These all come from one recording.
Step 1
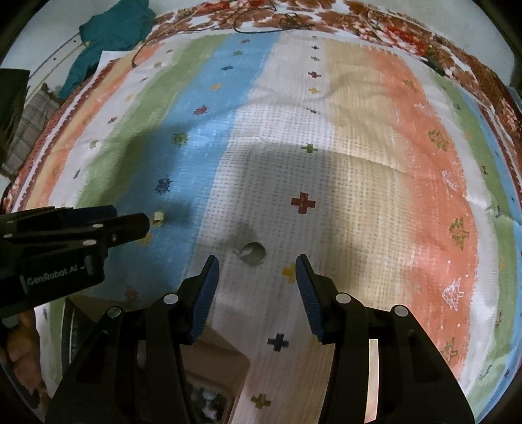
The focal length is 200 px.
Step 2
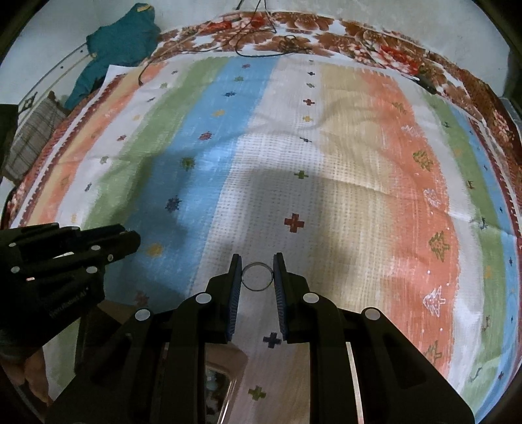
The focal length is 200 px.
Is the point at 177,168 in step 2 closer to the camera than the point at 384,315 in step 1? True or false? false
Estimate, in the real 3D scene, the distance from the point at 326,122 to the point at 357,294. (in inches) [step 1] 6.9
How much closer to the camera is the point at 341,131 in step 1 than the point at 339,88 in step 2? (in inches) 4.8
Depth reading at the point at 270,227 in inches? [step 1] 6.5
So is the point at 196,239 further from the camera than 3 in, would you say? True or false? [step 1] true
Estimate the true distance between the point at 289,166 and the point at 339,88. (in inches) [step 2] 9.4
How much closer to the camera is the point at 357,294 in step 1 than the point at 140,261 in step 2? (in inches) 2.3
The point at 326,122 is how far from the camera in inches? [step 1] 7.8
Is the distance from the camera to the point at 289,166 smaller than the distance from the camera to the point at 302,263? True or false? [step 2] false
